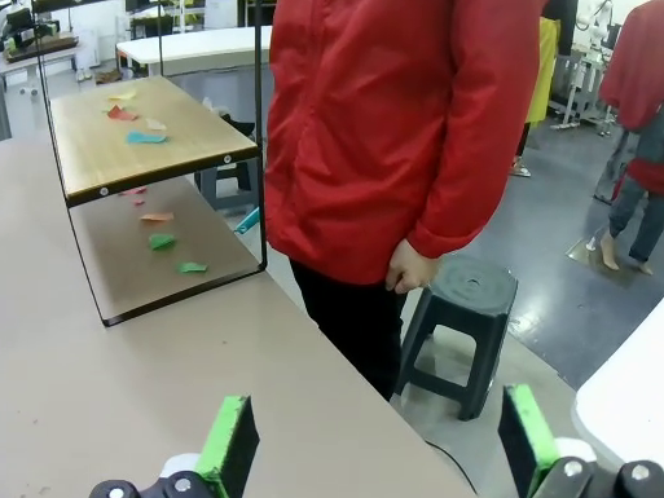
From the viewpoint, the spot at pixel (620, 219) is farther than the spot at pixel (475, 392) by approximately 0.73 m.
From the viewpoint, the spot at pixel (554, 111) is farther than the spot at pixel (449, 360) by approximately 2.86 m.
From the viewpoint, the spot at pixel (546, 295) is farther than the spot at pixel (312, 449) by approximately 1.54 m.
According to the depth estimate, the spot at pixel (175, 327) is 0.48 m from the camera.
